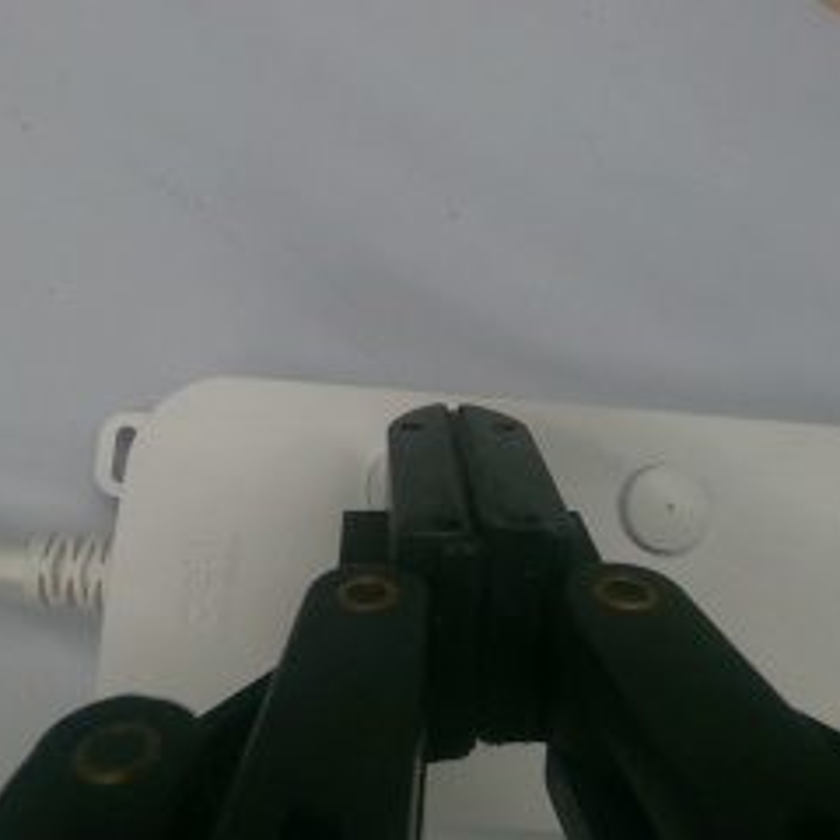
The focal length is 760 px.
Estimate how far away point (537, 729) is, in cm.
7.7
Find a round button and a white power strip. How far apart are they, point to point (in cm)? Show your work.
Round button: pixel (666, 505), depth ~ 12.8 cm
White power strip: pixel (712, 526), depth ~ 12.8 cm
Gap in the image plane ~ 0.9 cm
Depth gap = 12.8 - 12.8 = 0.0 cm
Total distance = sqrt(gap in the image plane**2 + depth gap**2) = sqrt(0.9**2 + 0.0**2) = 0.9 cm
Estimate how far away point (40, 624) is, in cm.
14.7
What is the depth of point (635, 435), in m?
0.130
